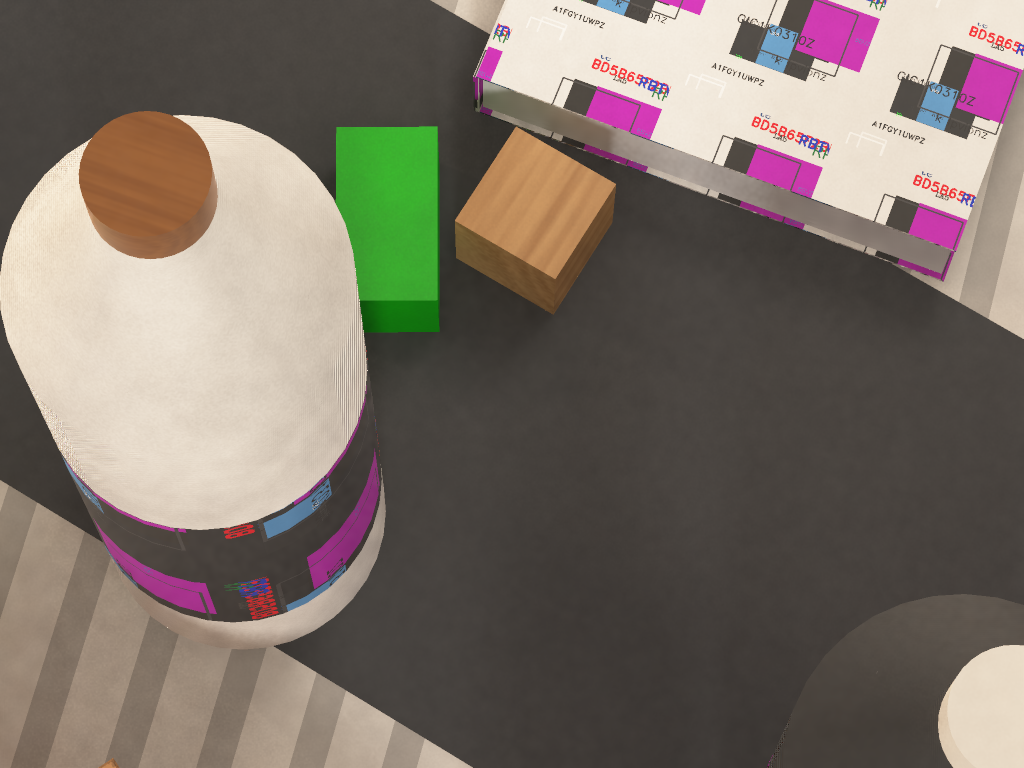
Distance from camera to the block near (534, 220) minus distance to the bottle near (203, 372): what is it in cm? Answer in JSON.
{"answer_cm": 24.3}
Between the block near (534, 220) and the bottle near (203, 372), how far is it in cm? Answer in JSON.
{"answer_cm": 26.0}
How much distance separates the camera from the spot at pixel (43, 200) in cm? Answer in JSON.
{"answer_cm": 81.9}
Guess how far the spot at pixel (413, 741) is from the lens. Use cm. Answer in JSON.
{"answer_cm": 103.4}
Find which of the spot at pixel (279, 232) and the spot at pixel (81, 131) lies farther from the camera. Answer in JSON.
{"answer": "spot at pixel (81, 131)"}
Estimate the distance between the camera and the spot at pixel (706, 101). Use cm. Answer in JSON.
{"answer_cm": 106.0}
